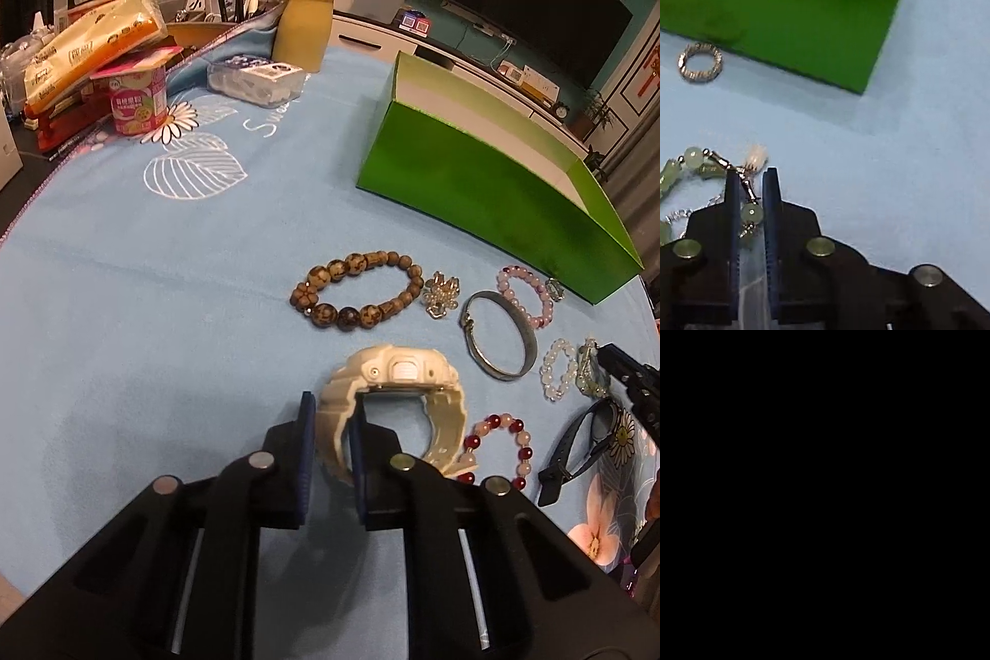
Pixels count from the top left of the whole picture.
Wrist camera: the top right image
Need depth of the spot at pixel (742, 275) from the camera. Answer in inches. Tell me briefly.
Roughly 4.8 inches from the viewpoint.
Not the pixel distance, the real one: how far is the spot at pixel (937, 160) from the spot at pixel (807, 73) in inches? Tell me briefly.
3.0 inches
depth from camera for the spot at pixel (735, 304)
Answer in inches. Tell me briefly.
Approximately 2.7 inches.
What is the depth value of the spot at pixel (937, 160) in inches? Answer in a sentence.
The camera is 6.3 inches from the spot at pixel (937, 160).
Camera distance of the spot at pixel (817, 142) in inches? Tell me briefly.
6.0 inches or so.
